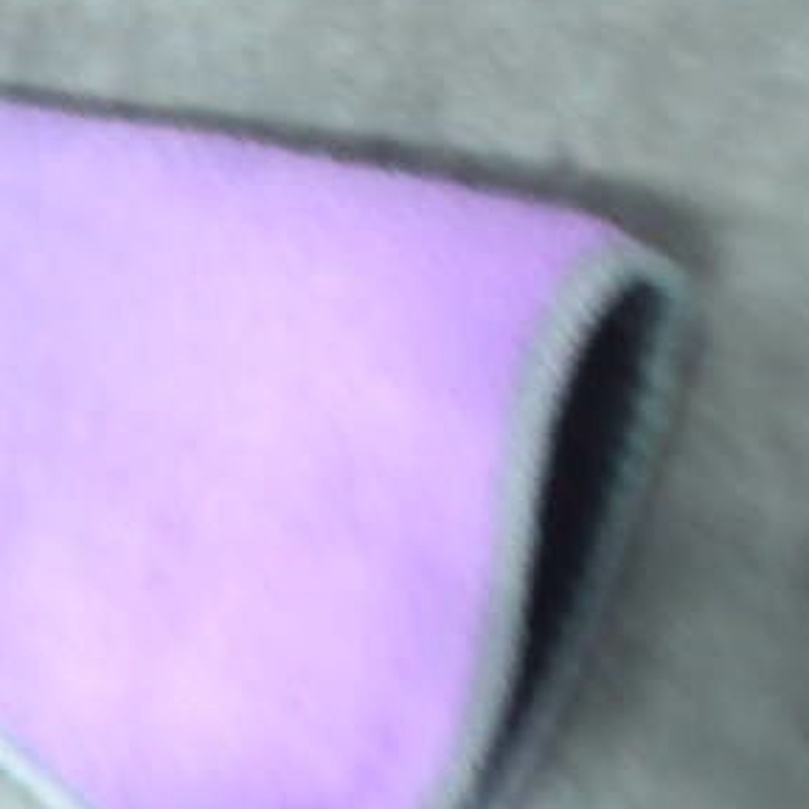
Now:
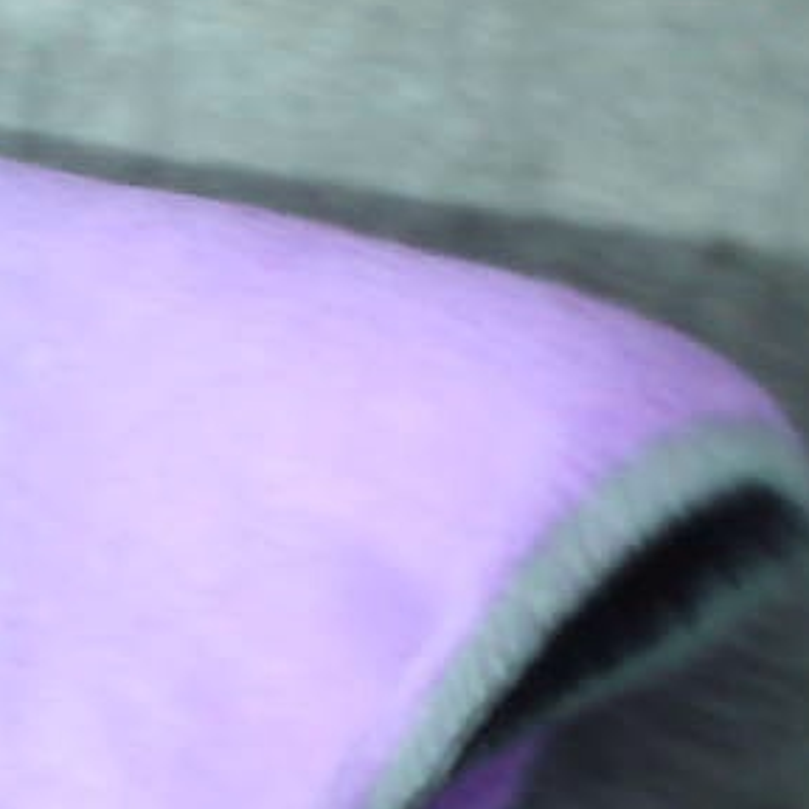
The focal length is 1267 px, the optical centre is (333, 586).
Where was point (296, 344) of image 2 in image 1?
[249, 233]
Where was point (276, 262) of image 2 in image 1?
[234, 172]
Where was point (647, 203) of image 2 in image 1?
[511, 126]
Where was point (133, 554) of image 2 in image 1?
[113, 418]
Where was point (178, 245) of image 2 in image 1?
[155, 163]
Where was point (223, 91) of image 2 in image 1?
[188, 48]
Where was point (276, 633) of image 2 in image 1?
[231, 467]
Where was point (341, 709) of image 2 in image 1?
[281, 519]
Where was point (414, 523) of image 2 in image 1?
[338, 363]
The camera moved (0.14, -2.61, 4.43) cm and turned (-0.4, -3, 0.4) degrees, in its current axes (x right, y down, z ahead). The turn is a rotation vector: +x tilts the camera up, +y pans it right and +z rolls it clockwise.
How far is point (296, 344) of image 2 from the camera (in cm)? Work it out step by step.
In image 1: (249, 233)
Lens distortion: small
Corrected for the turn = (249, 233) rotated by (0.4, 3, -0.4) degrees = (313, 225)
Disparity in y = 225 - 344 = -119 px
Pixels from centre = 225 - 586 = -361 px
Depth = (focal length * move down - pixels from centre * move ahead) / disparity = (1267 * (-2.61) - (-361) * 4.43) / (-119) = (-3306.87 - (-1599.23)) / (-119) = -1707.64 / (-119) = 14.3 cm
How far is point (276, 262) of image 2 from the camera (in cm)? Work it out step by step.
In image 1: (234, 172)
Lens distortion: small
Corrected for the turn = (234, 172) rotated by (0.4, 3, -0.4) degrees = (297, 164)
Disparity in y = 164 - 262 = -98 px
Pixels from centre = 164 - 586 = -422 px
Depth = (focal length * move down - pixels from centre * move ahead) / disparity = (1267 * (-2.61) - (-422) * 4.43) / (-98) = (-3306.87 - (-1869.46)) / (-98) = -1437.41 / (-98) = 14.7 cm
